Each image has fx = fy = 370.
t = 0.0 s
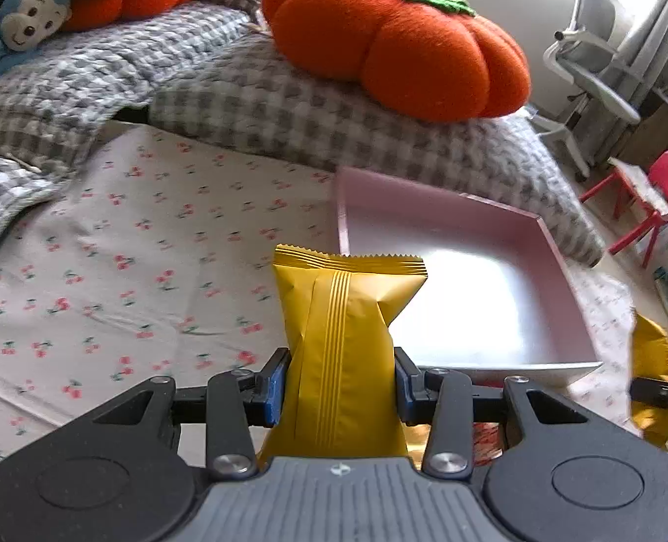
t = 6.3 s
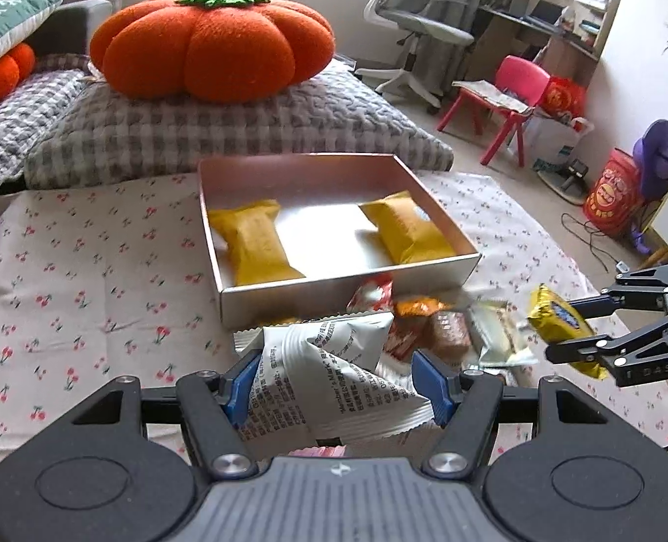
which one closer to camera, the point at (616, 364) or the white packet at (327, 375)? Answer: white packet at (327, 375)
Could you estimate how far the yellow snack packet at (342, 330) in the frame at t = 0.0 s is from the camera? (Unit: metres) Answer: 0.128
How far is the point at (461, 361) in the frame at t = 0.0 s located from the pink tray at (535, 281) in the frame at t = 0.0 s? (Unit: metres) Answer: 0.168
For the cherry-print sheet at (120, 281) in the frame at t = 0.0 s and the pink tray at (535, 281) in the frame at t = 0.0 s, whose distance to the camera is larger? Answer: pink tray
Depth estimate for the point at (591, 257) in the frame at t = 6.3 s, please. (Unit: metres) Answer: 1.138
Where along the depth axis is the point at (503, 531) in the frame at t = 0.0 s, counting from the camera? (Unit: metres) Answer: 0.041
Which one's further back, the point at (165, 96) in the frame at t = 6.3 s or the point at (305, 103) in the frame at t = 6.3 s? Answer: point at (305, 103) in the frame at t = 6.3 s
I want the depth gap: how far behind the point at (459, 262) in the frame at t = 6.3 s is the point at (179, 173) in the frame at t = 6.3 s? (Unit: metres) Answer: 0.081
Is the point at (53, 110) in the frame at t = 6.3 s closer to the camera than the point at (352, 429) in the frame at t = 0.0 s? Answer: No.
